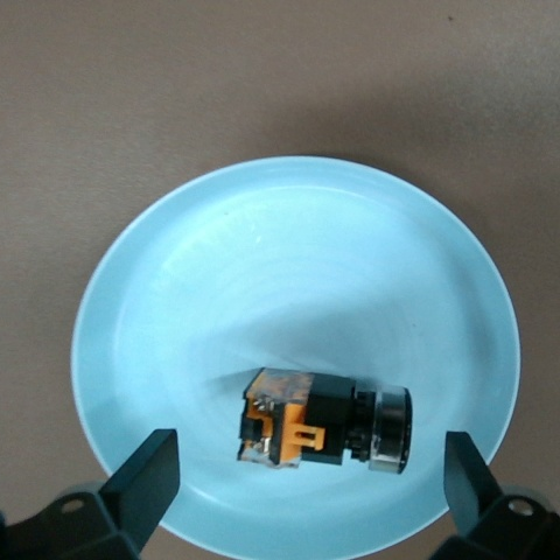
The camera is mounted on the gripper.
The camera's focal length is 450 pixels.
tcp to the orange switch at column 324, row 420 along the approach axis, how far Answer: For the fingertips to be even with the orange switch at column 324, row 420, the arm must advance 0.7cm.
